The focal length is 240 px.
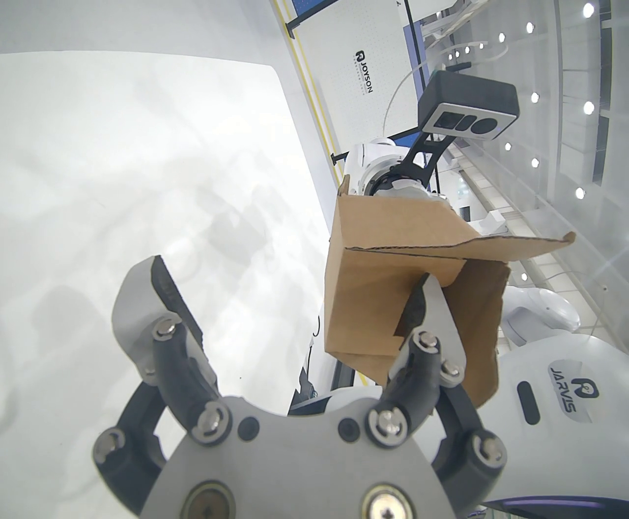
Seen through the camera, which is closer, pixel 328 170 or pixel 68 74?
pixel 68 74

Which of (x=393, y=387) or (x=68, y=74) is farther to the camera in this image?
(x=68, y=74)

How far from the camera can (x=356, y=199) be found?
0.539 ft

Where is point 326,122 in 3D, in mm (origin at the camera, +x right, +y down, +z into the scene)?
(316, -1725, 2826)

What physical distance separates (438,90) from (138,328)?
226 millimetres

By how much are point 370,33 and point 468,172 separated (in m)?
4.675

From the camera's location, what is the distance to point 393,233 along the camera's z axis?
0.124 meters

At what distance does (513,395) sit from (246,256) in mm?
502

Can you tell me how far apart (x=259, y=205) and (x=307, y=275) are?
0.236m

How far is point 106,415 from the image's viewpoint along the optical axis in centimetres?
18.8

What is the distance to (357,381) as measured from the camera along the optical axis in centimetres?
260.4

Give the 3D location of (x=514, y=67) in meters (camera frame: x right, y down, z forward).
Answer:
(3.866, -3.555, 3.794)

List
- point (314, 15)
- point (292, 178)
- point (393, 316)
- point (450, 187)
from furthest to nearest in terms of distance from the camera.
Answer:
1. point (450, 187)
2. point (314, 15)
3. point (292, 178)
4. point (393, 316)

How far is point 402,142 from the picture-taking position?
2616 millimetres

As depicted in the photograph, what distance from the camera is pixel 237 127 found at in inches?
16.40

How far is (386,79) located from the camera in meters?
2.363

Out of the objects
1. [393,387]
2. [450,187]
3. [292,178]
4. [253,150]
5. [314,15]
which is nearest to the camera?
[393,387]

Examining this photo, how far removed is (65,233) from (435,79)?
31.4cm

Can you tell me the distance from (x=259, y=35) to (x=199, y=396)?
2.582 meters

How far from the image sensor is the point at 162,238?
265mm

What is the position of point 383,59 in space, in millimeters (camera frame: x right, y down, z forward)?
(836, -2067, 2272)

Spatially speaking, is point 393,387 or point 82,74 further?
point 82,74

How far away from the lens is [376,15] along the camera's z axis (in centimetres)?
207.7
